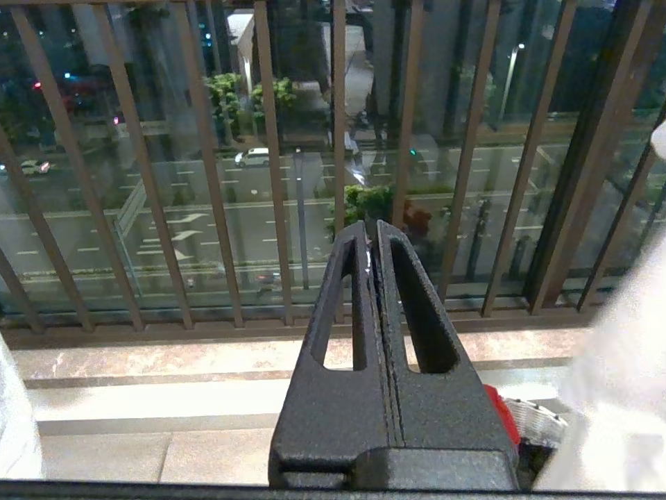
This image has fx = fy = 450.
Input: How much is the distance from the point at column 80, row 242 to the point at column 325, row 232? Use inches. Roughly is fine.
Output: The distance is about 22 in.
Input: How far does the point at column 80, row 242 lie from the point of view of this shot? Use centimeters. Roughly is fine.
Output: Somewhere near 102 cm.
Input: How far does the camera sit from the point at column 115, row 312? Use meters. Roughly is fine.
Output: That's 1.14 m.
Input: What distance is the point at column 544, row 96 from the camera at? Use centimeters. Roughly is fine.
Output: Depth: 87 cm.
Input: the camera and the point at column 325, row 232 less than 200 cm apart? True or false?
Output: true
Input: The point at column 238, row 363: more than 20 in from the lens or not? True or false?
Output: true
